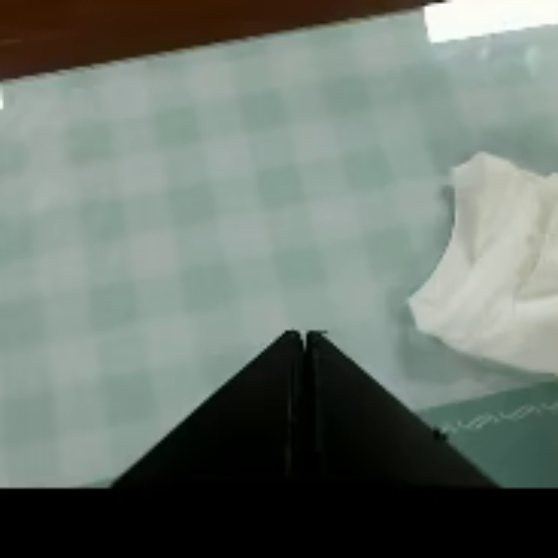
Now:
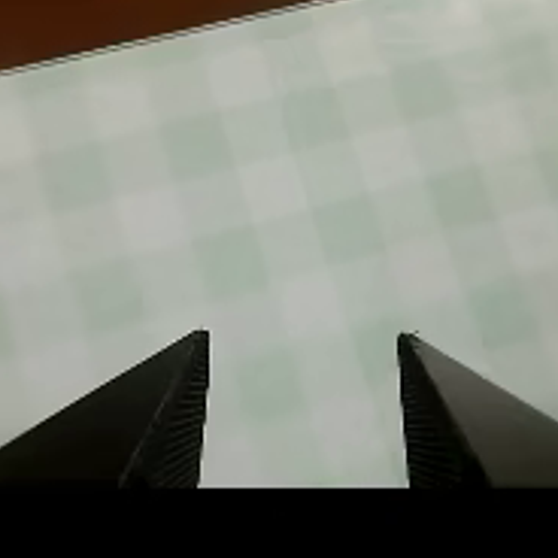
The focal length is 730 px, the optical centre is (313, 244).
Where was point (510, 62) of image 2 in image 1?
[503, 52]
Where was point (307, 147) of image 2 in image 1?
[347, 106]
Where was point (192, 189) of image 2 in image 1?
[262, 132]
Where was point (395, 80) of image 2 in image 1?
[415, 62]
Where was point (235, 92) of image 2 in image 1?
[297, 68]
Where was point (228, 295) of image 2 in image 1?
[284, 205]
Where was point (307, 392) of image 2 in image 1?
[337, 275]
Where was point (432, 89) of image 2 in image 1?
[442, 69]
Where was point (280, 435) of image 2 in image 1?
[315, 303]
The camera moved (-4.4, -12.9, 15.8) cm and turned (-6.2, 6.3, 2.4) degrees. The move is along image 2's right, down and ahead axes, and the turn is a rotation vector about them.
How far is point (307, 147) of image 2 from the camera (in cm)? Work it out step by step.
In image 1: (347, 106)
Lens distortion: small
Without the rotation = (347, 106) rotated by (6.2, -6.3, -2.4) degrees = (259, 22)
Disparity in y = 22 - 147 = -125 px
Pixels from centre = 22 - 244 = -222 px
Depth = (focal length * move down - pixels from centre * move ahead) / disparity = (730 * (-12.9) - (-222) * 15.8) / (-125) = (-9417 - (-3507.6)) / (-125) = -5909.4 / (-125) = 47.3 cm
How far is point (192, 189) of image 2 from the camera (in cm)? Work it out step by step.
In image 1: (262, 132)
Lens distortion: small
Without the rotation = (262, 132) rotated by (6.2, -6.3, -2.4) degrees = (172, 51)
Disparity in y = 51 - 189 = -138 px
Pixels from centre = 51 - 244 = -193 px
Depth = (focal length * move down - pixels from centre * move ahead) / disparity = (730 * (-12.9) - (-193) * 15.8) / (-138) = (-9417 - (-3049.4)) / (-138) = -6367.6 / (-138) = 46.1 cm
